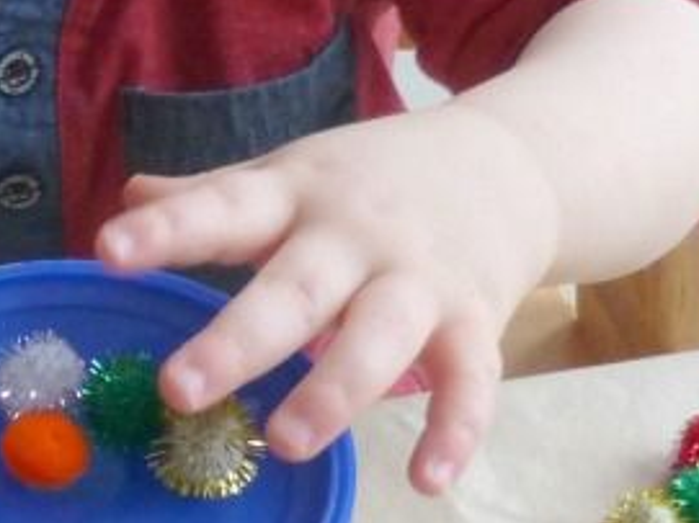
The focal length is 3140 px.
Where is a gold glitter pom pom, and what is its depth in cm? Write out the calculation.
Position in the image: (207, 452)
Endpoints: (153, 467), (261, 439)
Size in the image = √((261 - 153)² + (467 - 439)²) = 112 px
Actual size ≈ 2.1 cm
Depth = focal length × actual size / size in the image = 3140 × 2.1 / 112 = 58.9 cm
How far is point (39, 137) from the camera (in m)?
0.796
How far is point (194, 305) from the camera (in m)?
0.609
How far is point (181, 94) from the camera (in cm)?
79.5
